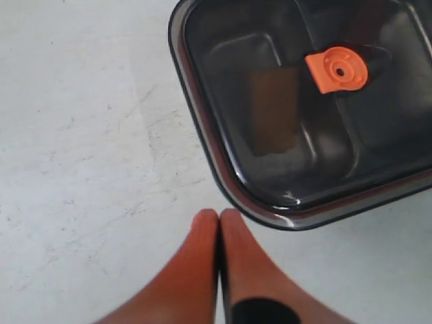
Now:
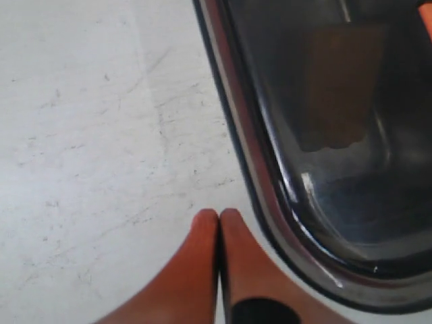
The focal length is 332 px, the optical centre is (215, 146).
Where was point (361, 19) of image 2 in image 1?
[288, 63]
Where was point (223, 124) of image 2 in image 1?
[196, 138]
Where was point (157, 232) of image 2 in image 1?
[149, 220]
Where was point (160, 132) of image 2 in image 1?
[150, 145]
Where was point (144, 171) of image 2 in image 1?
[139, 175]
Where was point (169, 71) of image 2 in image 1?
[156, 101]
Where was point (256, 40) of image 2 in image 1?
[217, 78]
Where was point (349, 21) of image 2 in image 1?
[279, 65]
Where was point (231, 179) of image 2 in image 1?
[204, 178]
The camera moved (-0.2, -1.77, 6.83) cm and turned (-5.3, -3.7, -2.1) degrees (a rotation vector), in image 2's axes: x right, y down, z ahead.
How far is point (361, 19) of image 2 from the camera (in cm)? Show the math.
Same point in image 1: (288, 63)
Lens distortion: small
Corrected for the turn = (288, 63) rotated by (5.3, 3.7, 2.1) degrees = (317, 31)
Disparity in x = 317 - 361 = -44 px
Pixels from centre = 317 - 215 = 102 px
Depth = (focal length * move right - pixels from centre * move ahead) / disparity = (332 * (-0.2) - 102 * 6.83) / (-44) = (-66.4 - 696.66) / (-44) = -763.06 / (-44) = 17.3 cm
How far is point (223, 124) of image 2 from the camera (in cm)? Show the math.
Same point in image 1: (196, 138)
Lens distortion: small
Corrected for the turn = (196, 138) rotated by (5.3, 3.7, 2.1) degrees = (218, 107)
Disparity in y = 107 - 124 = -17 px
Pixels from centre = 107 - 146 = -39 px
Depth = (focal length * move down - pixels from centre * move ahead) / disparity = (332 * (-1.77) - (-39) * 6.83) / (-17) = (-587.64 - (-266.37)) / (-17) = -321.27 / (-17) = 18.9 cm
